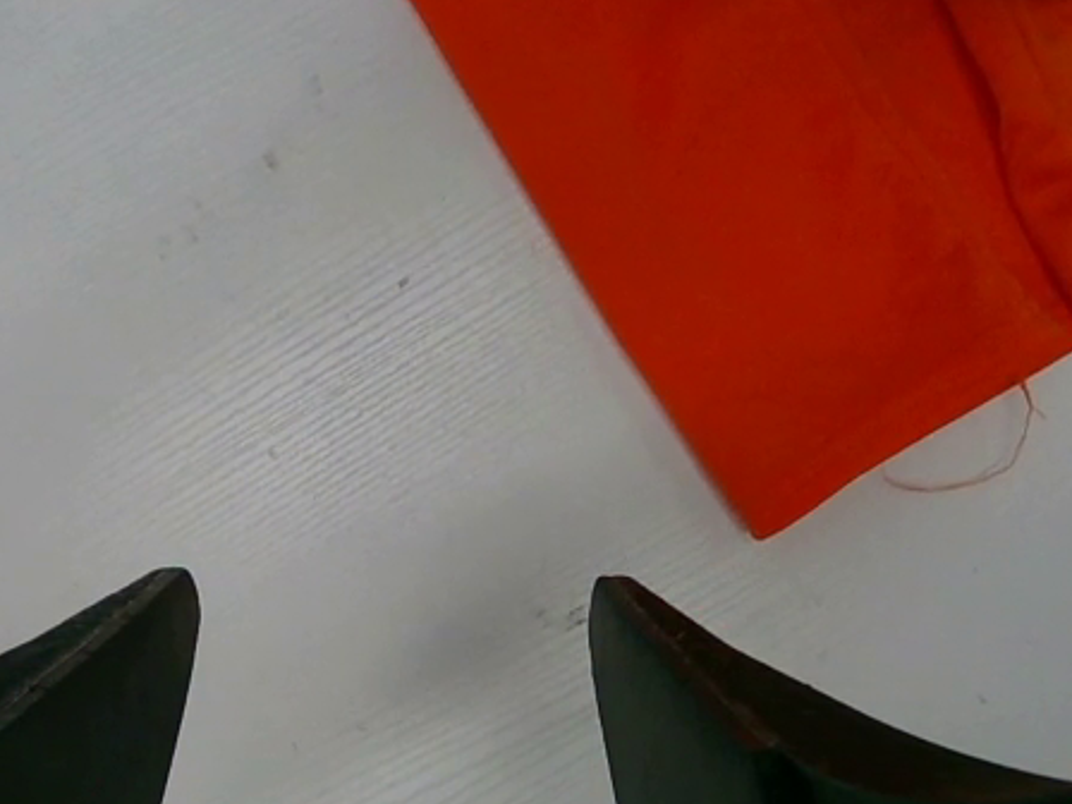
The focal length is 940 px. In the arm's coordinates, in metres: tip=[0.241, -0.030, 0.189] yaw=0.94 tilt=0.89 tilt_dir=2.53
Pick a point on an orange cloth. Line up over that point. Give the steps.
Orange cloth: at (853, 171)
Spot straight below the gripper: (426, 541)
Error right in the picture ~ 0.142 m
Error up in the picture ~ 0.125 m
Picture right, in the arm's axes = (cos(yaw), sin(yaw)) = (cos(0.94), sin(0.94)) = (0.590, 0.808)
Picture up, in the arm's axes = (-sin(yaw), cos(yaw)) = (-0.808, 0.590)
Move = error right * picture right + error up * picture up = 0.142 * (0.590, 0.808) + 0.125 * (-0.808, 0.590) = (-0.017, 0.188) m
Goal = tip + move = (0.241, -0.030) + (-0.017, 0.188) = (0.224, 0.158) m
Length of the move = sqrt((-0.017)**2 + 0.188**2) = 0.189 m
Already lined up (within 0.02 m)? 0.189 >= 0.02, so no
